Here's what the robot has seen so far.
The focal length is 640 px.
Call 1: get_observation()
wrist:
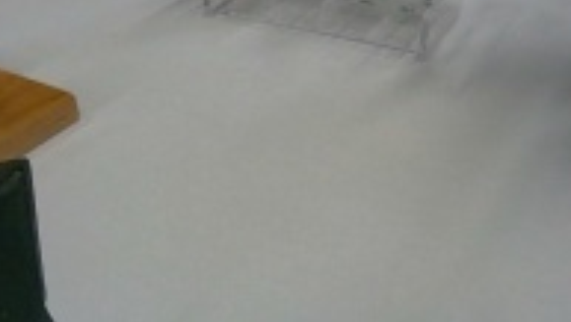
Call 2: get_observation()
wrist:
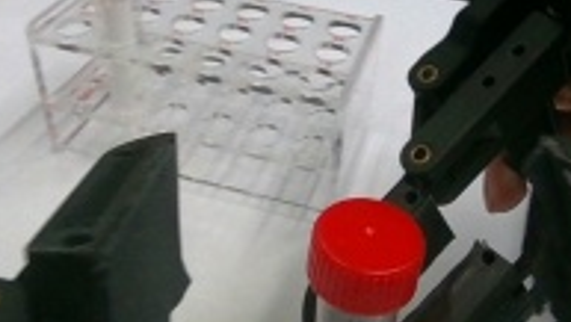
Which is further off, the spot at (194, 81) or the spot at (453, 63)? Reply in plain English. Farther: the spot at (194, 81)
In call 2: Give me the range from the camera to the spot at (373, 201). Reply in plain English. Approximately 12.5 cm.
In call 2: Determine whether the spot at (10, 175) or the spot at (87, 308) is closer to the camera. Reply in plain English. The spot at (87, 308) is closest.
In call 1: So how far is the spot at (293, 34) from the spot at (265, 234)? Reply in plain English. Around 19.3 cm, point to point.
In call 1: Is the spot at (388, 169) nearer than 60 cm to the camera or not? Yep.
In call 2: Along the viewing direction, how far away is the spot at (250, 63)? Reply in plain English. 29.4 cm.
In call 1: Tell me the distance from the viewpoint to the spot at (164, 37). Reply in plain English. That's 41.1 cm.
